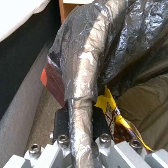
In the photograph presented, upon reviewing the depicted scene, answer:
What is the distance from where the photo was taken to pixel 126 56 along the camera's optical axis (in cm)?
12.8

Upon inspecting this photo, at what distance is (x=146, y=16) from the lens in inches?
4.59

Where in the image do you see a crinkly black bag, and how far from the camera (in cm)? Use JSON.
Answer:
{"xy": [138, 44], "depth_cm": 12.4}

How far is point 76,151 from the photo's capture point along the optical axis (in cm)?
8.5

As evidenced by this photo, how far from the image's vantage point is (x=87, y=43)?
9.7 cm

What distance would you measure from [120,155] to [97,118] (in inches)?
1.64

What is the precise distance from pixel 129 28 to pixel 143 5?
0.015m

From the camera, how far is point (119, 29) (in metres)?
0.113

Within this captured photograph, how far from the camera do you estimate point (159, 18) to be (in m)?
0.118

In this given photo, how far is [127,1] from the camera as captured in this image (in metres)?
0.108

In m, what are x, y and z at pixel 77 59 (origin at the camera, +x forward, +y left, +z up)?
(0.097, 0.004, 0.012)

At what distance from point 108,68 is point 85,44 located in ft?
0.132

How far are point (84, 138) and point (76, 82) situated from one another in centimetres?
2.6

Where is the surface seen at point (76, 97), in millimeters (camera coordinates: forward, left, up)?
(91, 5, -6)

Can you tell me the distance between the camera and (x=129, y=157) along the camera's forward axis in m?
0.074
